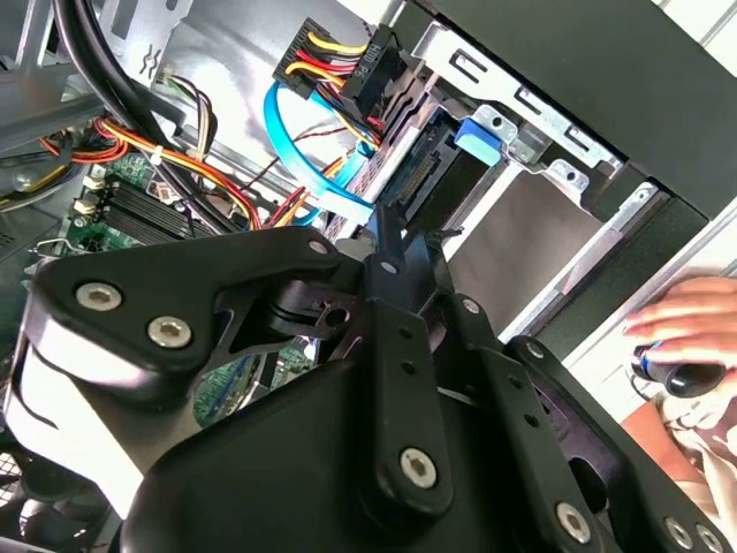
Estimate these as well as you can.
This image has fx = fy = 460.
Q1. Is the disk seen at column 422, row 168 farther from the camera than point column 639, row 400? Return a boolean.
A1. False

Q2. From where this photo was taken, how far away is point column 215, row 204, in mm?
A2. 272 millimeters.

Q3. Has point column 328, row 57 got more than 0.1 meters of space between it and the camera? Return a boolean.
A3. True

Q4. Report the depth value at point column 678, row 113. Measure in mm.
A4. 143 millimeters.

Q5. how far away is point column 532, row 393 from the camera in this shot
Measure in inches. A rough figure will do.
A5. 4 inches.

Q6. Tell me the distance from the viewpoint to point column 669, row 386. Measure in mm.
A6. 370 millimeters.

